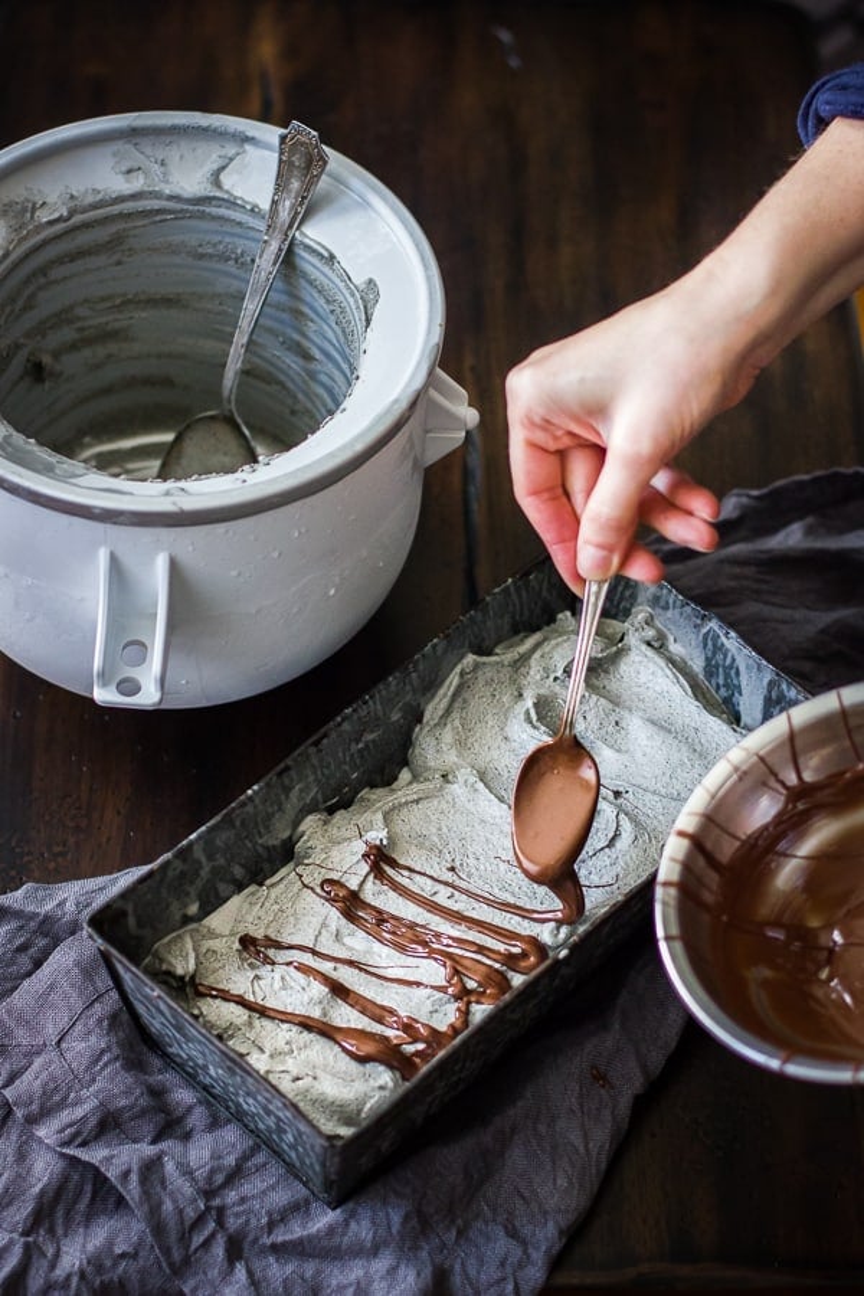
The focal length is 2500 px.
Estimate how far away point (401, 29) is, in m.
1.192
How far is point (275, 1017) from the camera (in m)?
0.865
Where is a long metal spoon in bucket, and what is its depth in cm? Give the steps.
Location: (278, 231)
Edge pixels: (198, 475), (310, 130)
Apparent size = √((310 - 198)² + (475 - 130)²) = 363 px
True size ≈ 13.8 cm
Depth = focal length × true size / apparent size = 2500 × 13.8 / 363 = 95.0 cm
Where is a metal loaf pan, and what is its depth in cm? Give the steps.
Location: (336, 786)
Edge pixels: (180, 1069), (676, 596)
Apparent size = √((676 - 180)² + (1069 - 596)²) = 685 px
True size ≈ 24.2 cm
Depth = focal length × true size / apparent size = 2500 × 24.2 / 685 = 88.3 cm
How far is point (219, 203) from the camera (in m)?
0.928
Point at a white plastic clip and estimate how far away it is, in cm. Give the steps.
Location: (131, 631)
Edge pixels: (127, 706), (134, 568)
Apparent size = √((134 - 127)² + (706 - 568)²) = 138 px
True size ≈ 4.8 cm
Depth = focal length × true size / apparent size = 2500 × 4.8 / 138 = 87.0 cm
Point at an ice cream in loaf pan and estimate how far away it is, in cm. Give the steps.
Location: (445, 873)
Edge pixels: (242, 1054), (683, 661)
Apparent size = √((683 - 242)² + (1054 - 661)²) = 591 px
True size ≈ 21.2 cm
Depth = focal length × true size / apparent size = 2500 × 21.2 / 591 = 89.7 cm
